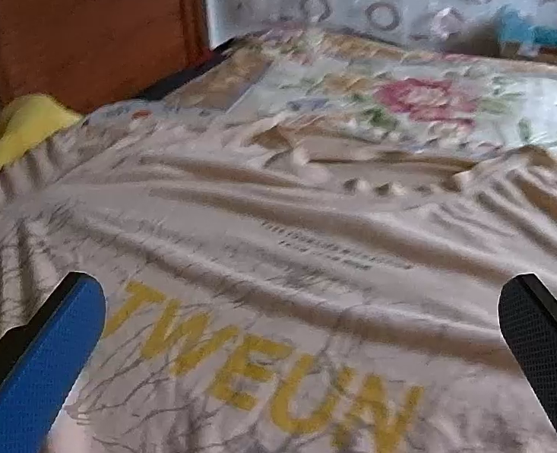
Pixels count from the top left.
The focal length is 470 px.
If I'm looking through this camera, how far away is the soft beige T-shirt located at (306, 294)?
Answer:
283 millimeters.
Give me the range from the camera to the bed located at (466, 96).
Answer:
1079 millimeters.
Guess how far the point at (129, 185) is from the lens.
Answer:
381 millimeters.
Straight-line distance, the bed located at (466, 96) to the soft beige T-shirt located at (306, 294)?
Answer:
981 millimeters.
